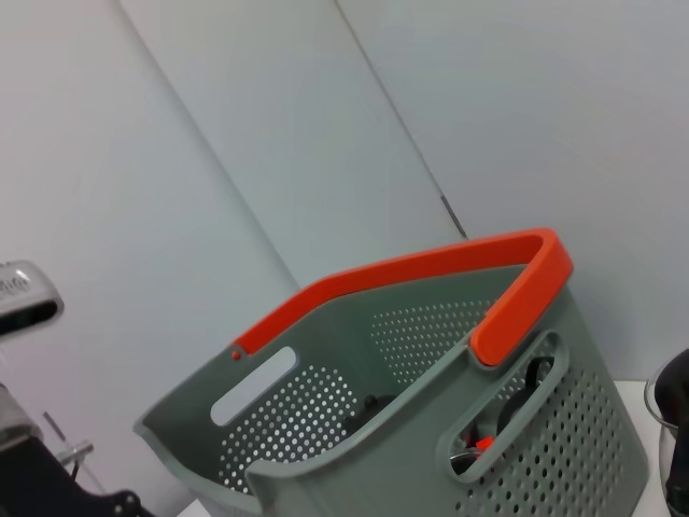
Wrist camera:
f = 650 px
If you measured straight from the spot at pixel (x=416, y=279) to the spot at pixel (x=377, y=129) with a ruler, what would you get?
14.9 cm
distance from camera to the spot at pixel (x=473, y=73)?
50.1 cm
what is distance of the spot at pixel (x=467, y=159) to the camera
55.7 cm
